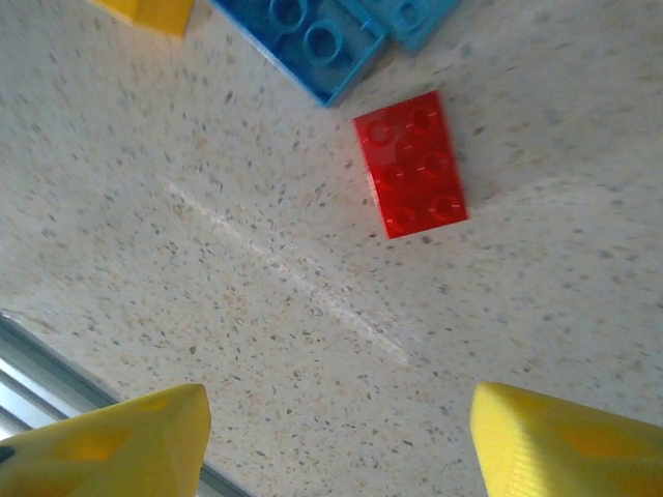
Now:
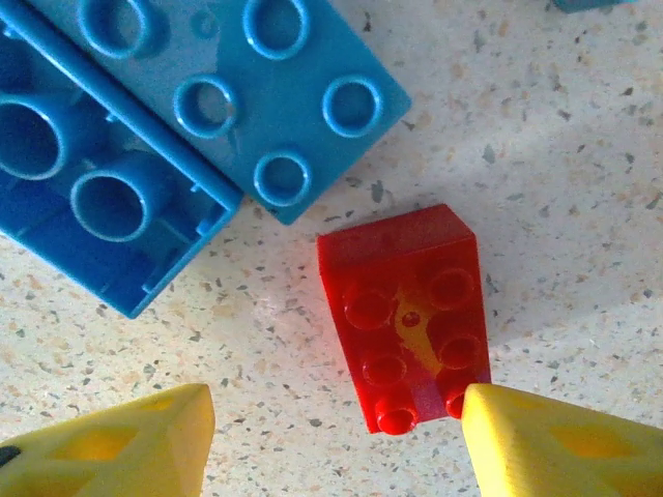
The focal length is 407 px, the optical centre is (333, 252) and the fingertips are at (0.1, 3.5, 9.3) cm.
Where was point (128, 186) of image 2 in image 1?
[330, 33]
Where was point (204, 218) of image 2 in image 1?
[364, 51]
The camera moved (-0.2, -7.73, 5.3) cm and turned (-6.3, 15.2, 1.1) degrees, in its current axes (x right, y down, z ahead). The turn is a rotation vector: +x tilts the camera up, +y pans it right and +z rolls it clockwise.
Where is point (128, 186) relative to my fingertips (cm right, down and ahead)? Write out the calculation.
In image 1: (330, 33)
Lens distortion: small
Without the rotation = (330, 33) rotated by (6.3, -15.2, -1.1) degrees = (210, -38)
Disparity in y = -38 - 186 = -224 px
Pixels from centre = -38 - 252 = -290 px
Depth = (focal length × move down - pixels from centre × move ahead) / disparity = (407 × (-7.73) - (-290) × 5.3) / (-224) = (-3146.11 - (-1537)) / (-224) = -1609.11 / (-224) = 7.2 cm
Right of the camera = (x - centre x) × depth / focal length = (128 - 333) × 7.2 / 407 = -3.6 cm
Down from the camera = (y - centre y) × depth / focal length = (186 - 252) × 7.2 / 407 = -1.2 cm
Offset = (right, down, depth) - fingertips = (-3.6, -1.2, 7.2) - (0.1, 3.5, 9.3) = (-3.7, -4.7, -2.1) cm
Between the fingers? no
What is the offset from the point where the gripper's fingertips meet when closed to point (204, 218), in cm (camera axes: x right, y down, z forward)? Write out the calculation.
In image 1: (364, 51)
Lens distortion: small
Without the rotation = (364, 51) rotated by (6.3, -15.2, -1.1) degrees = (249, -12)
Disparity in y = -12 - 218 = -230 px
Pixels from centre = -12 - 252 = -264 px
Depth = (focal length × move down - pixels from centre × move ahead) / disparity = (407 × (-7.73) - (-264) × 5.3) / (-230) = (-3146.11 - (-1399.2)) / (-230) = -1746.91 / (-230) = 7.6 cm
Right of the camera = (x - centre x) × depth / focal length = (204 - 333) × 7.6 / 407 = -2.4 cm
Down from the camera = (y - centre y) × depth / focal length = (218 - 252) × 7.6 / 407 = -0.6 cm
Offset = (right, down, depth) - fingertips = (-2.4, -0.6, 7.6) - (0.1, 3.5, 9.3) = (-2.5, -4.1, -1.7) cm
Between the fingers? no
